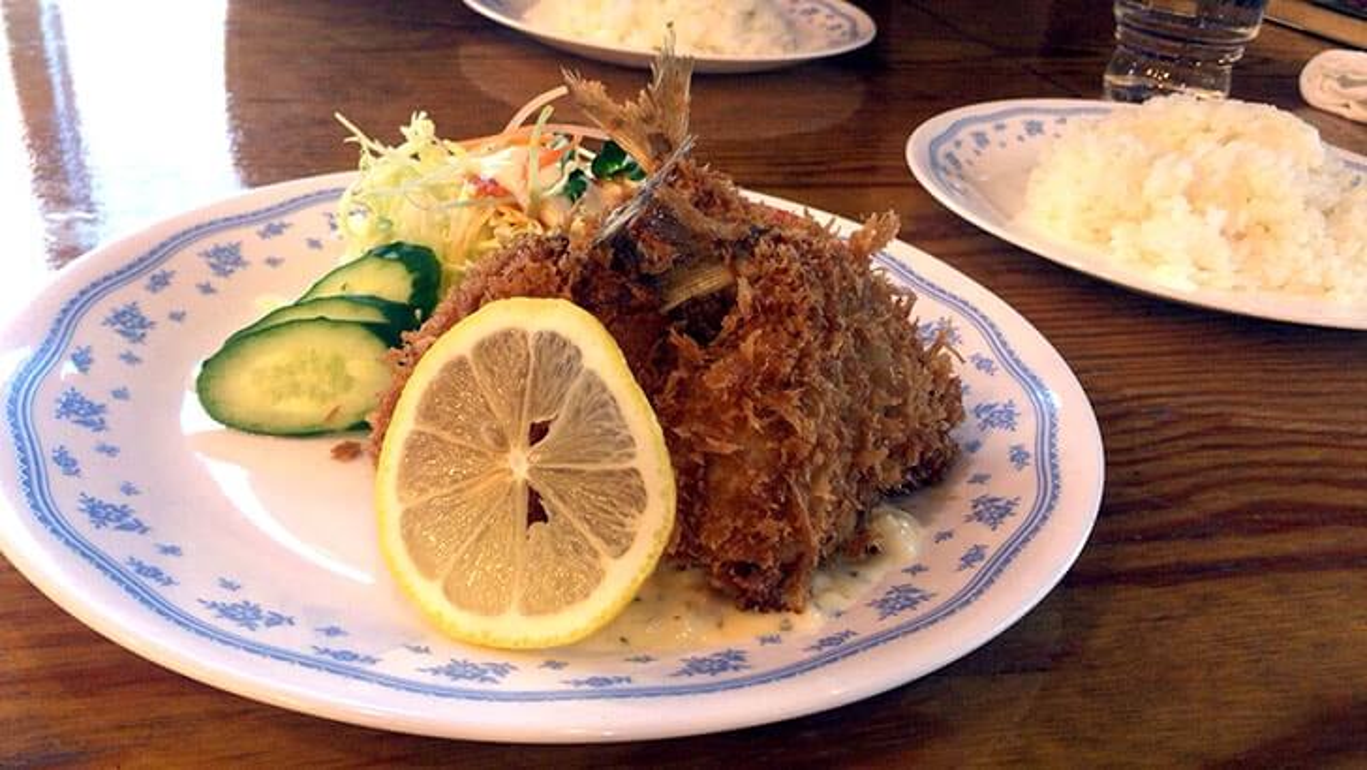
<question>What's the actual width across the lemon slice at 522,479?
a) 132 mm b) 59 mm c) 88 mm</question>
<answer>b</answer>
<question>What gripper opening do I need for the fried fish fillet at 738,361?
a) 487 mm b) 283 mm c) 95 mm d) 164 mm</question>
<answer>c</answer>
<question>How much is the width of the lemon slice rind at 646,464?
a) 110 mm b) 59 mm</question>
<answer>b</answer>
<question>how big is the cucumber slice at 297,378 lengthwise
a) 141 mm b) 81 mm c) 26 mm d) 46 mm</question>
<answer>d</answer>
